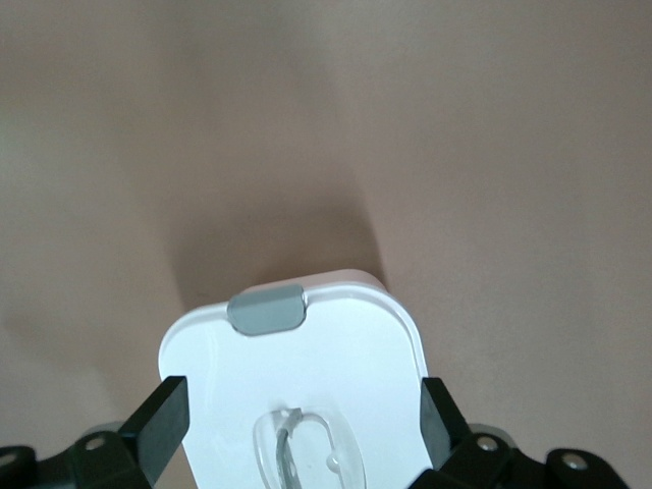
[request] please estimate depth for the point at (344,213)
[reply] around 45.8 cm
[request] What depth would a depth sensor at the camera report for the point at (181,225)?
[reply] around 48.1 cm
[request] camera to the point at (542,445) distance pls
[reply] around 50.1 cm
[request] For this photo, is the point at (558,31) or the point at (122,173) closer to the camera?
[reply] the point at (558,31)
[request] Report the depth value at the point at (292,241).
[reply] around 47.2 cm
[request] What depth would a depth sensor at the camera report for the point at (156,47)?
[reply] around 43.6 cm
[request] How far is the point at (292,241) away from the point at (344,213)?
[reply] around 7.1 cm
